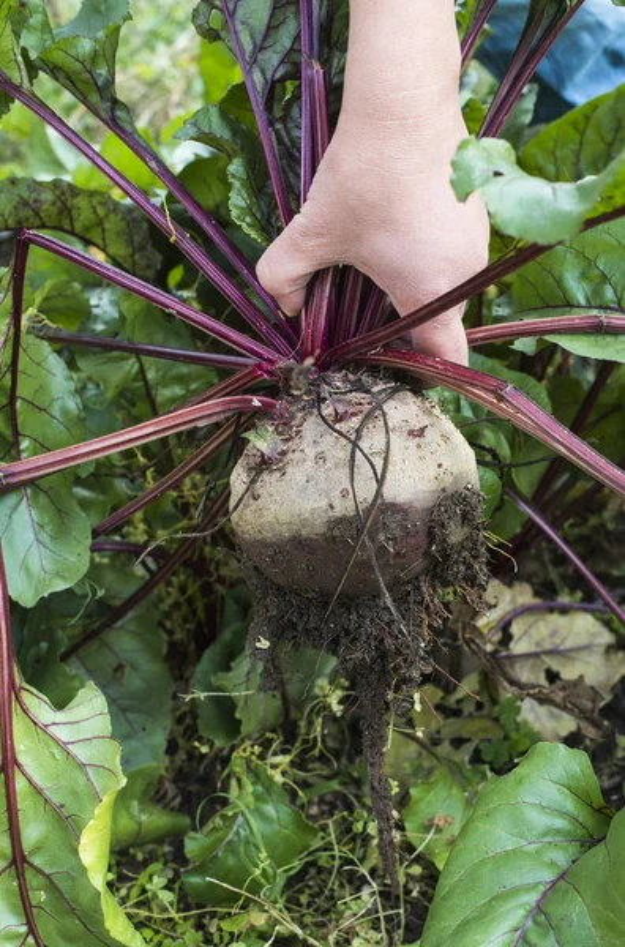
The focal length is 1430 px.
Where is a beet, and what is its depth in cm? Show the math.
Location: (359, 543)
Edge pixels: (344, 373), (396, 889)
Size in the image = √((396 − 344)² + (889 − 373)²) = 519 px
Actual size ≈ 19.4 cm
Distance = focal length × actual size / size in the image = 1430 × 19.4 / 519 = 53.5 cm
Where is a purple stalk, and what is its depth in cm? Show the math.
Location: (327, 276)
Edge pixels: (314, 355), (318, 65)
Size in the image = √((318 − 314)² + (355 − 65)²) = 290 px
Actual size ≈ 11.3 cm
Distance = focal length × actual size / size in the image = 1430 × 11.3 / 290 = 55.7 cm
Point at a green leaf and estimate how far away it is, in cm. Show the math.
Location: (133, 684)
Edge pixels: (109, 567), (145, 763)
Size in the image = √((145 − 109)² + (763 − 567)²) = 199 px
Actual size ≈ 9.3 cm
Distance = focal length × actual size / size in the image = 1430 × 9.3 / 199 = 66.8 cm
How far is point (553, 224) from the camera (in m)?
0.429
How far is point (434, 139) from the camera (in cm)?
50.1
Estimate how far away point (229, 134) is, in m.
0.615
